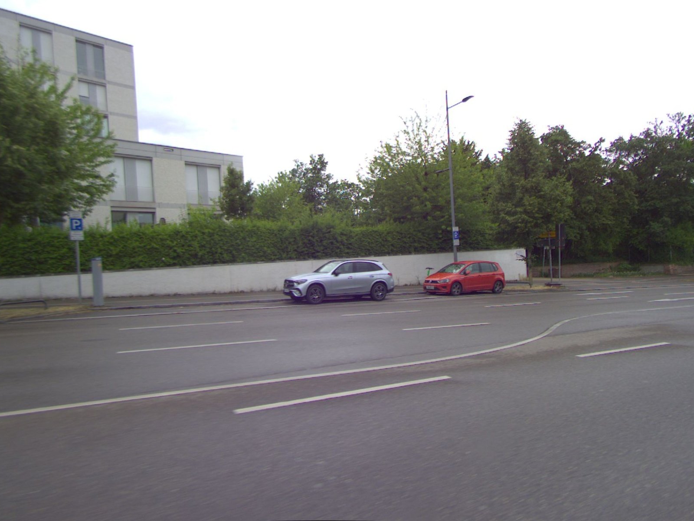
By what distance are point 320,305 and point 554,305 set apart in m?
8.12

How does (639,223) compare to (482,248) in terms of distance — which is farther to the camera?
(639,223)

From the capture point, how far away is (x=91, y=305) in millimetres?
14163

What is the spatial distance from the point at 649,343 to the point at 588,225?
3720 centimetres

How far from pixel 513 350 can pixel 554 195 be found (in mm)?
17734

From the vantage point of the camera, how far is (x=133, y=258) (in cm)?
1911

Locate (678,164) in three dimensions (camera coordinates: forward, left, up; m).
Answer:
(43.07, -32.01, 8.89)

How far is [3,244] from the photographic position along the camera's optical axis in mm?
16739

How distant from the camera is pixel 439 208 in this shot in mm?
28039

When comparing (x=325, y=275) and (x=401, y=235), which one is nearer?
(x=325, y=275)

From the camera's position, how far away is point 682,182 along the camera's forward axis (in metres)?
45.2

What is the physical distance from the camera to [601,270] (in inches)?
1528

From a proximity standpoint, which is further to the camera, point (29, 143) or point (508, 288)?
point (508, 288)

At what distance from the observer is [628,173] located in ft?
128

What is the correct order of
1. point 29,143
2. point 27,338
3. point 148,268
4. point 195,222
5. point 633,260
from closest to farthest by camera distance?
1. point 27,338
2. point 29,143
3. point 148,268
4. point 195,222
5. point 633,260

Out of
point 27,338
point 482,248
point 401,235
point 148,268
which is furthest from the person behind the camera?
point 482,248

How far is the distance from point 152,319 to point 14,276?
10078 mm

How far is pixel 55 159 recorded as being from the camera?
12.7m

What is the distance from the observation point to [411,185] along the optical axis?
94.8 feet

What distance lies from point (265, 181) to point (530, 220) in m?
31.9

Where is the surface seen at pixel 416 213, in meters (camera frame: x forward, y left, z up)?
(29.14, -4.67, 3.02)

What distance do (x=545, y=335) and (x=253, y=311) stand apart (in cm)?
792

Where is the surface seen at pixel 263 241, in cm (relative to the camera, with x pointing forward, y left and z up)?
(2242, 445, 98)
